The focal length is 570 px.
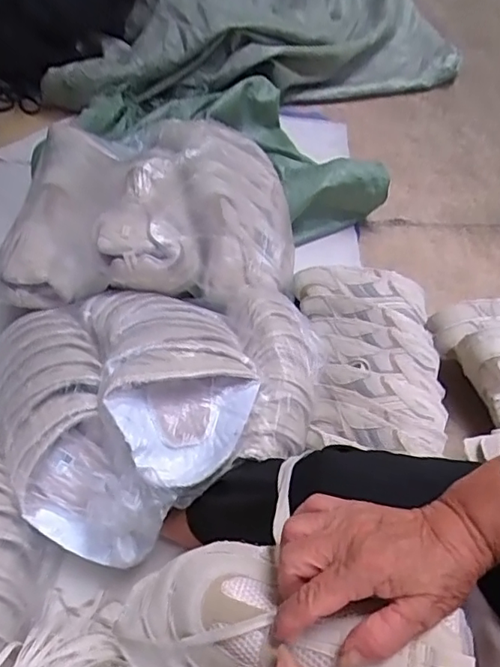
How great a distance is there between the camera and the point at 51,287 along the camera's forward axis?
2.996 feet

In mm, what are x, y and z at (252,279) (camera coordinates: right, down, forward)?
(5, -81, 936)

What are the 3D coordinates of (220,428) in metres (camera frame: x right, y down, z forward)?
(-0.036, 0.119, 0.700)

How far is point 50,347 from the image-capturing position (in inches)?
31.76

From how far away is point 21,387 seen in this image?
2.468 ft

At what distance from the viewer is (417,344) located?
850mm

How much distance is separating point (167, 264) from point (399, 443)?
0.41m

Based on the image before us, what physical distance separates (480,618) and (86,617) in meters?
0.53

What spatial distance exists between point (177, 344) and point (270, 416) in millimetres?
152

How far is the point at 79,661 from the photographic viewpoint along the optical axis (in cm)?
59.4

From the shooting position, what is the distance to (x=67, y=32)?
156.5 centimetres

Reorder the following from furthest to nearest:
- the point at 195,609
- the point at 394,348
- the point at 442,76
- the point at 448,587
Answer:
the point at 442,76 → the point at 394,348 → the point at 195,609 → the point at 448,587

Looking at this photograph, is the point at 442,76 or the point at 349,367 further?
the point at 442,76

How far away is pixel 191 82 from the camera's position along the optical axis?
1.48 metres

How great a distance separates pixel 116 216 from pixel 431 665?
2.417 feet

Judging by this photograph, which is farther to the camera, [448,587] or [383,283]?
[383,283]

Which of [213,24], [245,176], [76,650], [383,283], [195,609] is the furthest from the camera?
[213,24]

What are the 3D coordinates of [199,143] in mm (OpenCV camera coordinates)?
(-84, -313, 1034)

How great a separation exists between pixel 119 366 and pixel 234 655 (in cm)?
42.6

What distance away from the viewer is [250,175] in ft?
3.38

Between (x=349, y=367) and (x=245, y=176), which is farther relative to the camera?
(x=245, y=176)

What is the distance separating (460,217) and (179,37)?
0.74 m

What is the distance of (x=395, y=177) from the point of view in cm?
132.5
